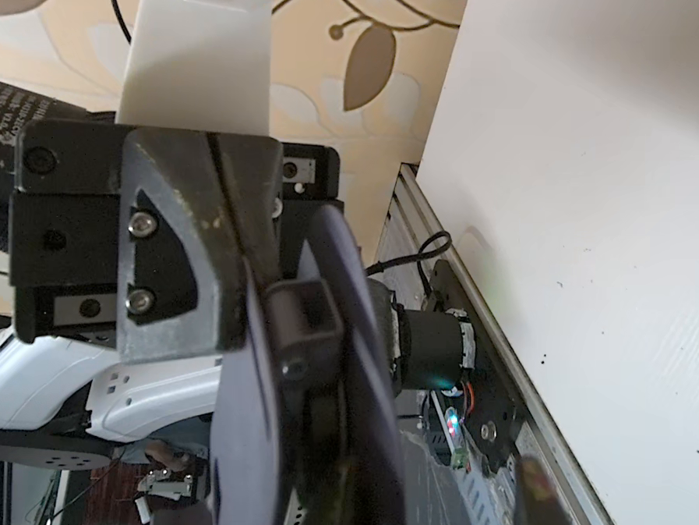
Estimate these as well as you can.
Range to the spot at 594,134?
Answer:
32.9 cm.
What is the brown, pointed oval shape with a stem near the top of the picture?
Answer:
A leaf design on the wallpaper
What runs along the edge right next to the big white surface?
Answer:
A metal rail or frame
Which is the more faraway one, the spot at 467,228 or the spot at 104,377?
Answer:
The spot at 467,228.
Please tell me the depth of the point at pixel 244,466 as seen from the camera.
Answer:
12.7 cm.
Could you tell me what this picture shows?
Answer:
It shows a close-up of dark gripper parts and white robot-like parts beside a large white surface, with leaf-patterned wallpaper and some wiring behind.
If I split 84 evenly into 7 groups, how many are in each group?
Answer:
Each group has 12.
i need the depth for the spot at 114,4
Answer:
59.4 cm.
